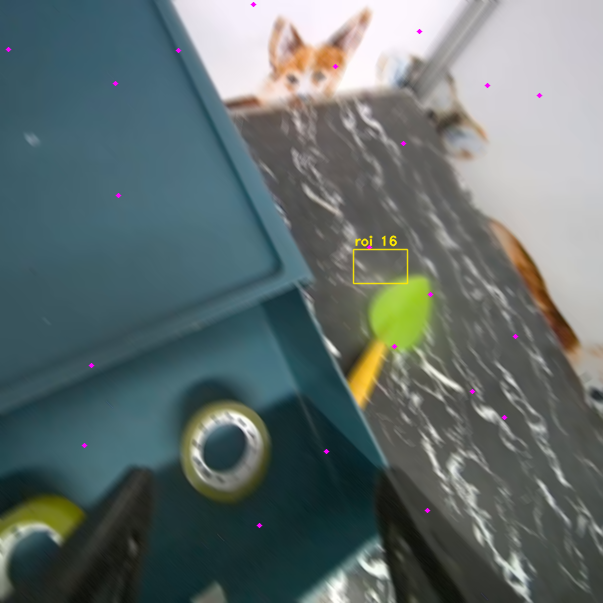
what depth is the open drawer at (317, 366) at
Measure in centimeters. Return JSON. {"answer_cm": 17.9}
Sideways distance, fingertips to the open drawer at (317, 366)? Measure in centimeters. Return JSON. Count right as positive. {"right_cm": 2.6}
